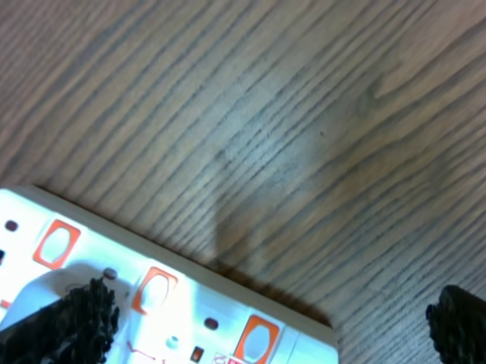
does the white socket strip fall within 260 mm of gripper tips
yes
